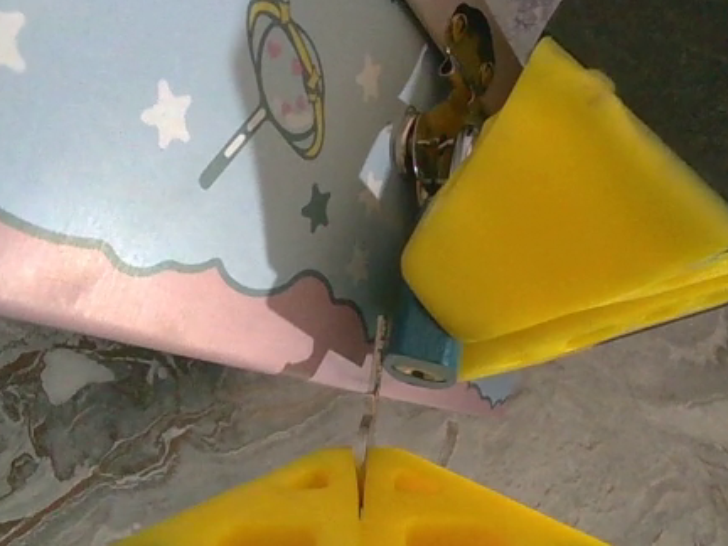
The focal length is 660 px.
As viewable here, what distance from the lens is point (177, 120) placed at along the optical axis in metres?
0.074

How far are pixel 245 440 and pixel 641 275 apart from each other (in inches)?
6.71

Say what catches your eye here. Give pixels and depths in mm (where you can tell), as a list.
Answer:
- key [366,417]
- padlock [432,356]: 105 mm

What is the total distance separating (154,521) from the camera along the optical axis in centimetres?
19.2

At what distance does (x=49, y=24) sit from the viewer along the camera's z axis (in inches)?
2.42

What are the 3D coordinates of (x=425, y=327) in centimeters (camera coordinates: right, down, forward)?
(1.0, 0.9, 10.5)

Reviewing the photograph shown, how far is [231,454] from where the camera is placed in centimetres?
21.9

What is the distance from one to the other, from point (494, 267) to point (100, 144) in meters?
0.054

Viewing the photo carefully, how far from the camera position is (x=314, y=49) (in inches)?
3.49

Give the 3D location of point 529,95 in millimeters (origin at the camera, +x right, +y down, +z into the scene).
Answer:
(22, -23, 85)

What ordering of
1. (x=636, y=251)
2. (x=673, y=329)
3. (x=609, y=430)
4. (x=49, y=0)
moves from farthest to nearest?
1. (x=673, y=329)
2. (x=609, y=430)
3. (x=636, y=251)
4. (x=49, y=0)

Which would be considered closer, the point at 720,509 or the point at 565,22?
the point at 565,22

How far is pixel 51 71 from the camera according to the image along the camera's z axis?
0.062m

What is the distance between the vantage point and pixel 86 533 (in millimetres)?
180

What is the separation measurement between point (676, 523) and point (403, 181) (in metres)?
0.287

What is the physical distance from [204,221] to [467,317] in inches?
1.60

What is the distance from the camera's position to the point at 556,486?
29.3 cm

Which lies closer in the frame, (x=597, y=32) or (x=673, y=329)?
(x=597, y=32)
